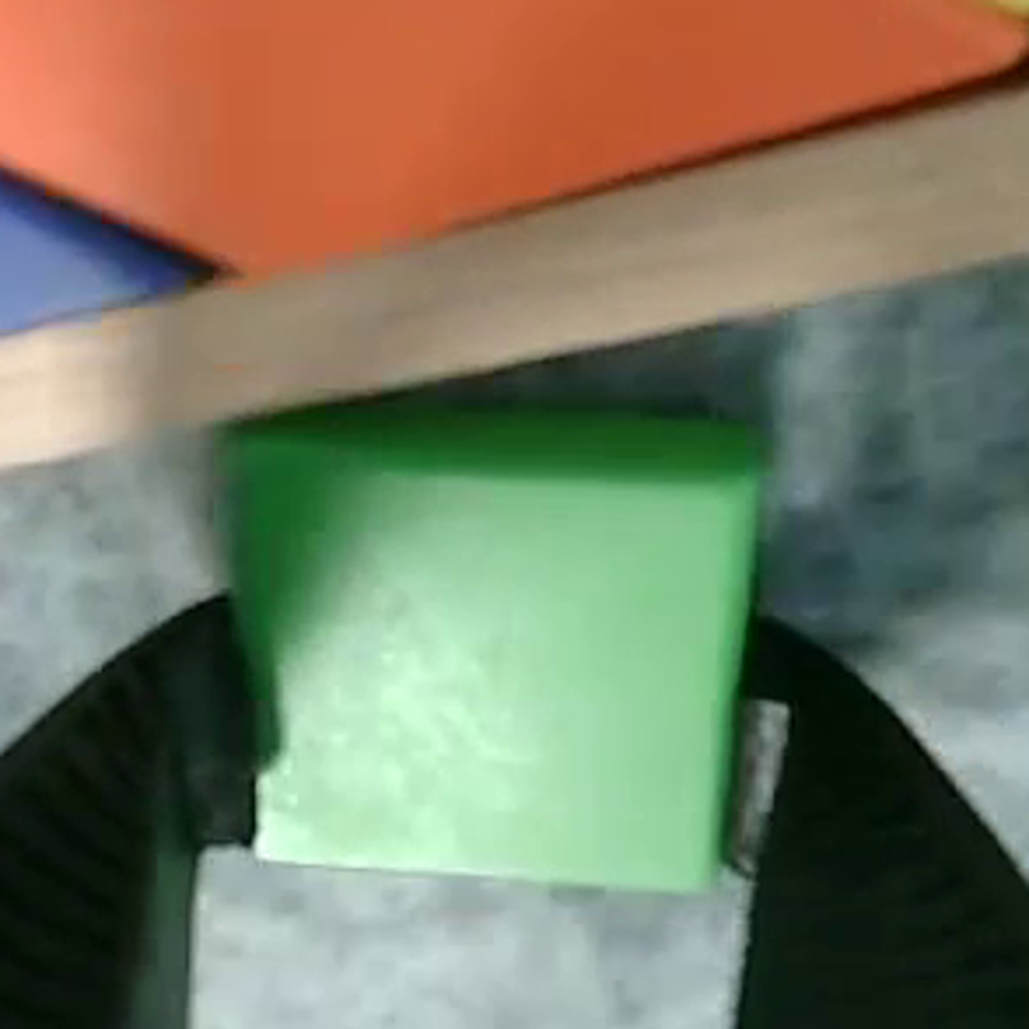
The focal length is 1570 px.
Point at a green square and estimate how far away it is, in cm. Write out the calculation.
Location: (488, 600)
Endpoints: (243, 630), (739, 657)
Size in the image = sqrt((739 - 243)**2 + (657 - 630)**2) = 497 px
Actual size ~ 3.4 cm
Distance = focal length * actual size / size in the image = 1570 * 3.4 / 497 = 10.7 cm
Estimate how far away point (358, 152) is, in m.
0.095
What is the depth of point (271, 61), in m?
0.093
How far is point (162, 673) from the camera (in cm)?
10.7
